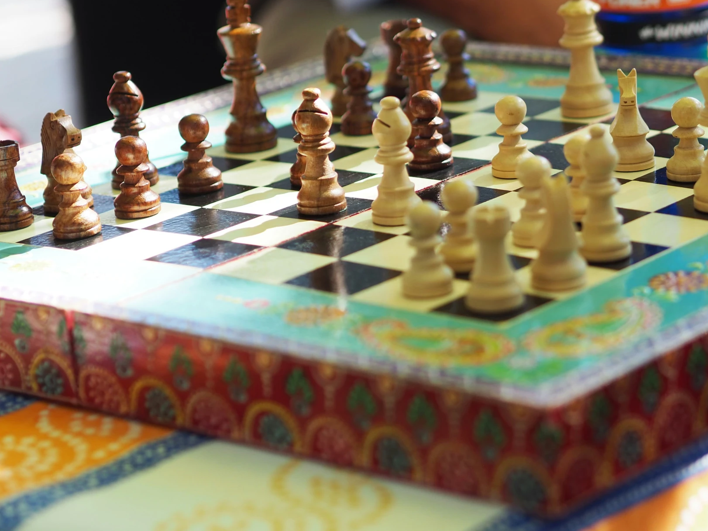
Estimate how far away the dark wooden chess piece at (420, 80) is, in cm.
133.5
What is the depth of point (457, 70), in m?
1.432
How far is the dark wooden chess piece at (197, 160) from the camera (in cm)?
127.6
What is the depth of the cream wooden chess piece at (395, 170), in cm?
121.3
